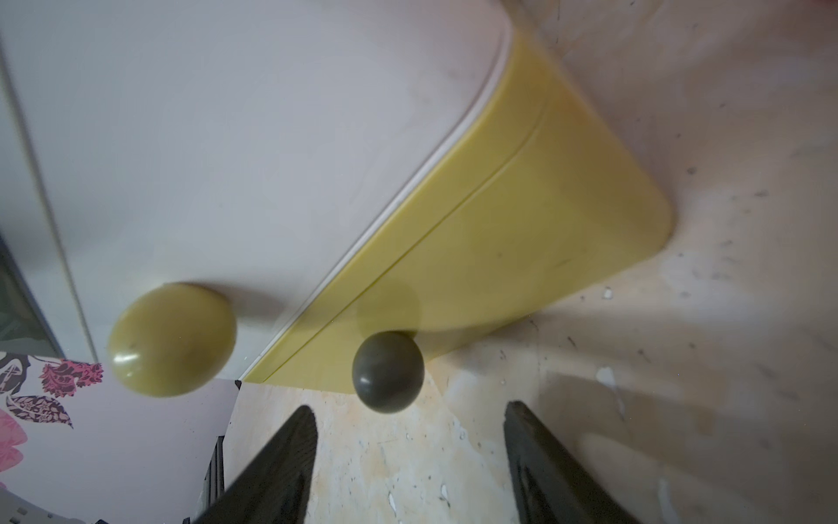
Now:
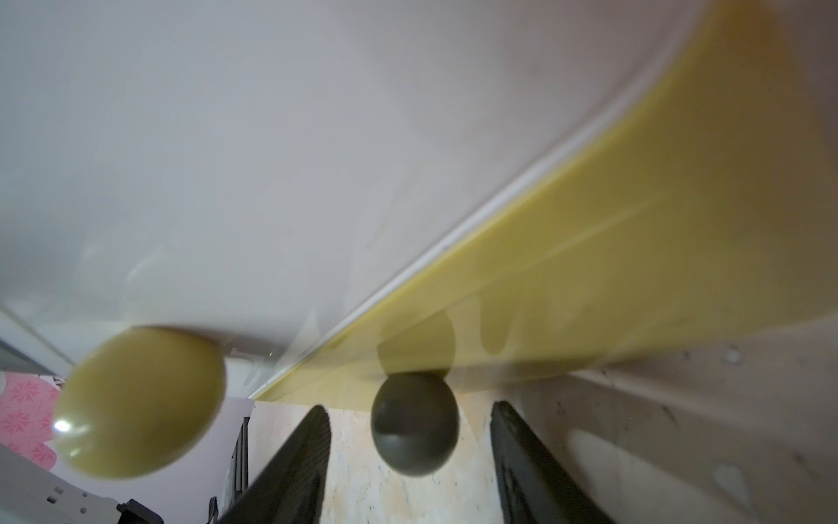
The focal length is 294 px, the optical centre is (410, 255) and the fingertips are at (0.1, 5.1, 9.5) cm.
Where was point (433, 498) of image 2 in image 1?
[406, 453]
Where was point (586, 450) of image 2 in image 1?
[520, 380]
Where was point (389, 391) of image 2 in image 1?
[366, 347]
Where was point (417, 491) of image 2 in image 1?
[393, 451]
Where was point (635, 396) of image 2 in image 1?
[551, 334]
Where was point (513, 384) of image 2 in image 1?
[468, 343]
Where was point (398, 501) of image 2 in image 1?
[377, 465]
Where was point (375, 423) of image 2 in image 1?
[355, 373]
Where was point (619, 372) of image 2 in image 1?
[541, 319]
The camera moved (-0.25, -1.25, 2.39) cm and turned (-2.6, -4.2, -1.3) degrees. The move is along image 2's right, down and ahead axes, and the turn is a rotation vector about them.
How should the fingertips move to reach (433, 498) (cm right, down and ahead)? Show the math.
In image 1: (406, 453)
Lens distortion: small
Without the rotation = (406, 453) rotated by (2.6, 4.2, 1.3) degrees = (423, 434)
Disparity in y = 434 - 498 = -64 px
Pixels from centre = 434 - 255 = 179 px
Depth = (focal length · move down - pixels from centre · move ahead) / disparity = (294 · (-1.25) - 179 · 2.39) / (-64) = (-367.5 - 427.81) / (-64) = -795.31 / (-64) = 12.4 cm
Right of the camera ≈ 1.0 cm
Down from the camera ≈ 9.6 cm
From the fingertips = (right, down, depth) - fingertips = (1.0, 9.6, 12.4) - (0.1, 5.1, 9.5) = (0.9, 4.5, 2.9) cm
Between the fingers? no
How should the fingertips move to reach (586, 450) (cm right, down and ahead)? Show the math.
In image 1: (520, 380)
Lens distortion: small
Without the rotation = (520, 380) rotated by (2.6, 4.2, 1.3) degrees = (540, 371)
Disparity in y = 371 - 450 = -79 px
Pixels from centre = 371 - 255 = 116 px
Depth = (focal length · move down - pixels from centre · move ahead) / disparity = (294 · (-1.25) - 116 · 2.39) / (-79) = (-367.5 - 277.24) / (-79) = -644.74 / (-79) = 8.2 cm
Right of the camera ≈ 4.9 cm
Down from the camera ≈ 5.1 cm
From the fingertips = (right, down, depth) - fingertips = (4.9, 5.1, 8.2) - (0.1, 5.1, 9.5) = (4.8, 0.0, -1.3) cm
Between the fingers? maybe
